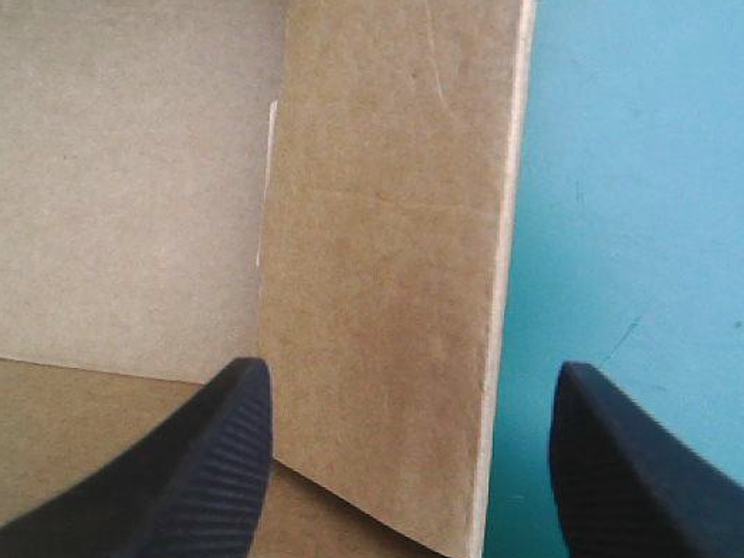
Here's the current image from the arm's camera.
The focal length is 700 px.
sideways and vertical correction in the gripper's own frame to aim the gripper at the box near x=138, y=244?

left by 10.1 centimetres; down by 2.7 centimetres

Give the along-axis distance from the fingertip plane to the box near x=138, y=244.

14.1 centimetres

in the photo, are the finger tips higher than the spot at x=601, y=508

yes

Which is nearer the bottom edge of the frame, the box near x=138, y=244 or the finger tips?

the finger tips

